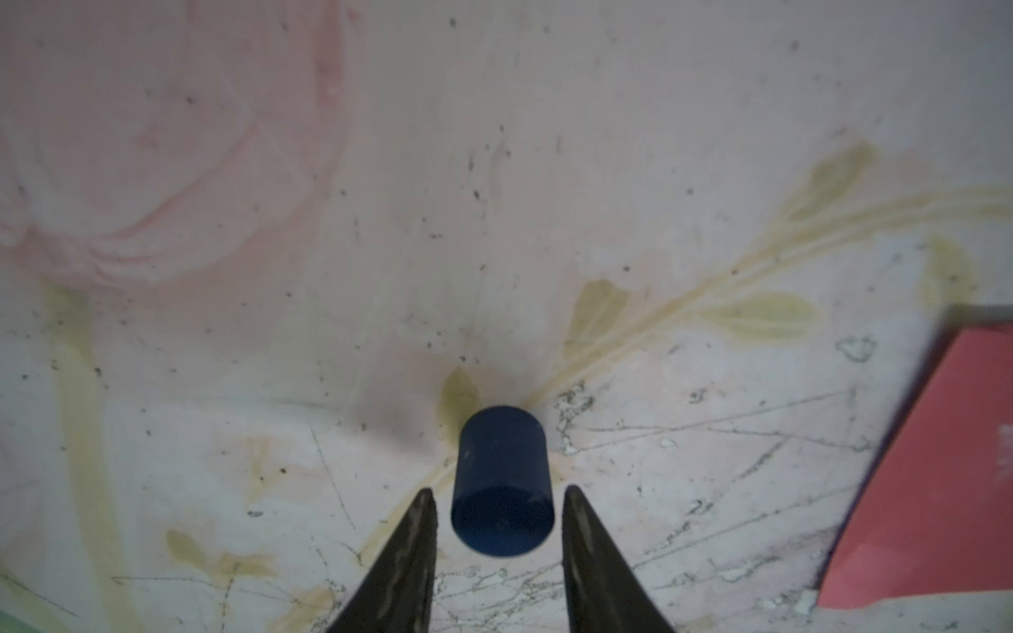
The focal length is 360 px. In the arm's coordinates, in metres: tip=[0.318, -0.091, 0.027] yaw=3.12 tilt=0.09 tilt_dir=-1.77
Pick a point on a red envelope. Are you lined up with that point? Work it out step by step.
Red envelope: at (919, 515)
Where the gripper would land: (499, 509)
Offset right in the image ≈ 0.135 m
Offset up in the image ≈ -0.019 m
Image right, in the arm's axes = (cos(yaw), sin(yaw)) = (cos(3.12), sin(3.12)) = (-1.000, 0.022)
Image up, in the arm's axes = (-sin(yaw), cos(yaw)) = (-0.022, -1.000)
Move = offset right · image right + offset up · image up = 0.135 · (-1.000, 0.022) + (-0.019) · (-0.022, -1.000) = (-0.135, 0.022) m
Target = tip + move = (0.318, -0.091) + (-0.135, 0.022) = (0.183, -0.069) m
Distance to move = √((-0.135)² + 0.022²) = 0.137 m
Lined up (within 0.02 m)? 0.137 ≥ 0.02, so no
